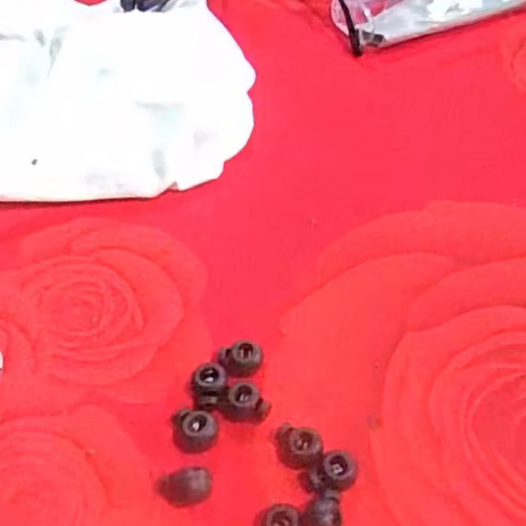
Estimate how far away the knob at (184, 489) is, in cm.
26.4
